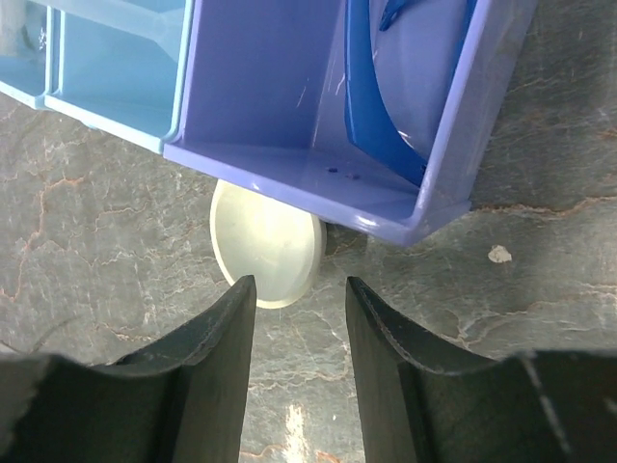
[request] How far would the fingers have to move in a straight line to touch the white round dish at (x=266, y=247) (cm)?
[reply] 3.1 cm
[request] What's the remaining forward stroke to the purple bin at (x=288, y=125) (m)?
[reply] 0.048 m
